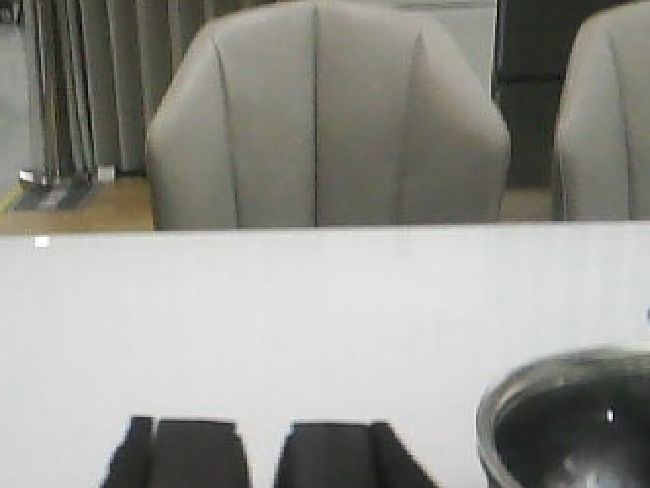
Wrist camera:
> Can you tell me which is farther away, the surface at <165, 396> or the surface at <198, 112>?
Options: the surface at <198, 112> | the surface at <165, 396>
the surface at <198, 112>
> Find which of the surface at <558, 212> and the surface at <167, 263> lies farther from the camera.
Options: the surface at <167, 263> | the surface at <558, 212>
the surface at <558, 212>
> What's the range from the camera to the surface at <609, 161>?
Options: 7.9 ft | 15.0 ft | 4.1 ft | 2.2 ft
4.1 ft
